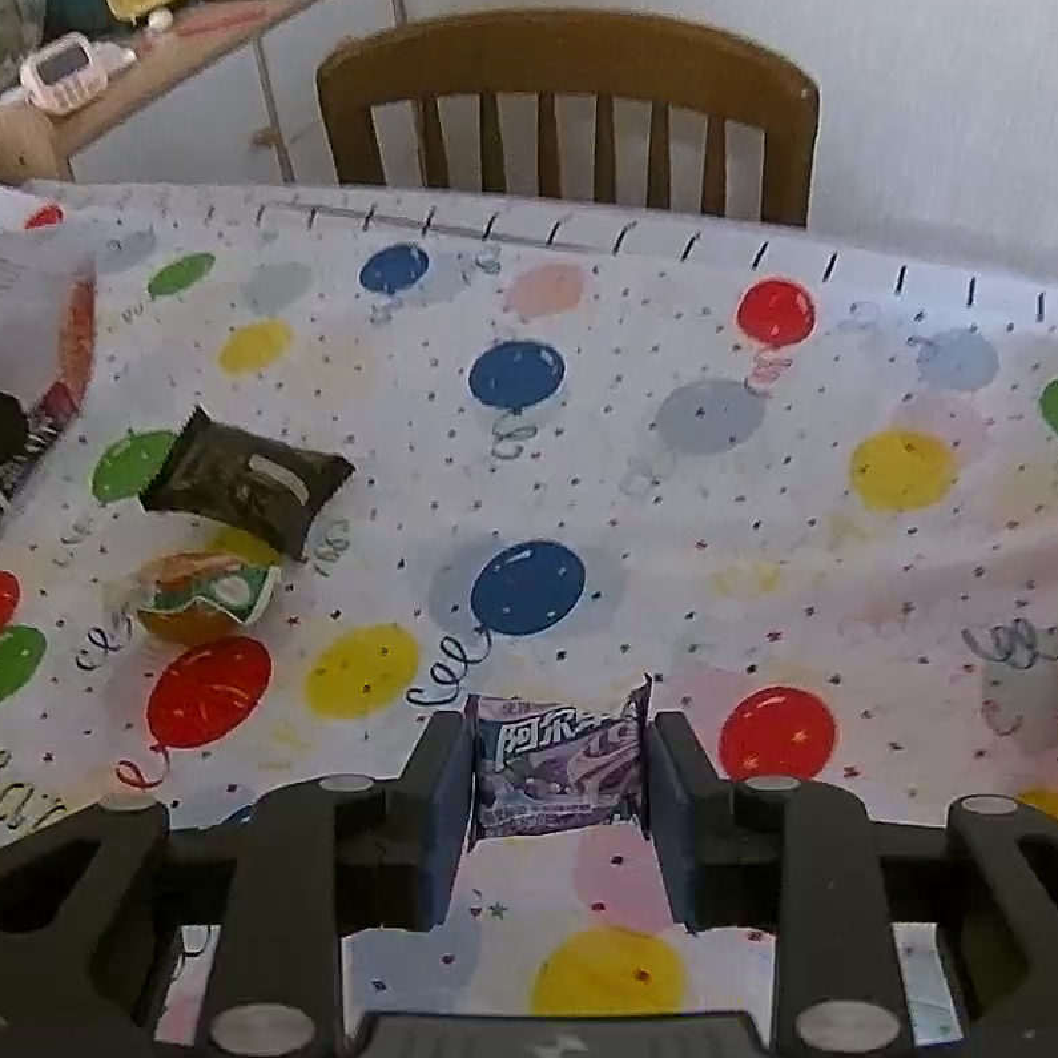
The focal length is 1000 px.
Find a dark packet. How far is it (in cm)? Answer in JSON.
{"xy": [248, 479], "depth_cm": 37.6}
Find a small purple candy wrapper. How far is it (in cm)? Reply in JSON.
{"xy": [558, 761], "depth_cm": 13.6}
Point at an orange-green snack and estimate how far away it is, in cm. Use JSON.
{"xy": [204, 595], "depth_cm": 32.5}
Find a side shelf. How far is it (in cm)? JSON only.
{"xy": [208, 83], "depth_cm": 84.3}
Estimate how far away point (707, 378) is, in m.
0.44
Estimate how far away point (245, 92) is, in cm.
90.0
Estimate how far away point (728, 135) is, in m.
0.78
